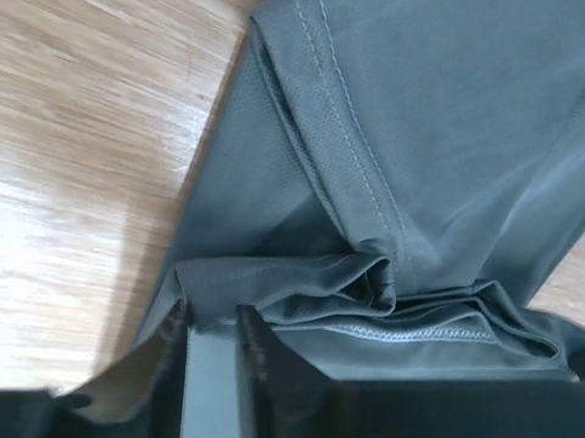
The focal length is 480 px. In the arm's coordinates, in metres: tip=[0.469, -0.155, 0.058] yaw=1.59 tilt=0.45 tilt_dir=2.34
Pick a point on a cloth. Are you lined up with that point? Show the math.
Cloth: pixel (408, 160)
Where the gripper would land: (200, 283)
Offset right in the image: about 0.086 m
Offset up in the image: about 0.029 m
Image right, in the arm's axes = (cos(yaw), sin(yaw)) = (cos(1.59), sin(1.59)) = (-0.019, 1.000)
Image up, in the arm's axes = (-sin(yaw), cos(yaw)) = (-1.000, -0.019)
Move = offset right * image right + offset up * image up = 0.086 * (-0.019, 1.000) + 0.029 * (-1.000, -0.019) = (-0.031, 0.085) m
New position = tip + move = (0.469, -0.155) + (-0.031, 0.085) = (0.438, -0.070) m
Length of the move = sqrt((-0.031)^2 + 0.085^2) = 0.090 m
Lined up (within 0.02 m)? 0.090 >= 0.02, so no
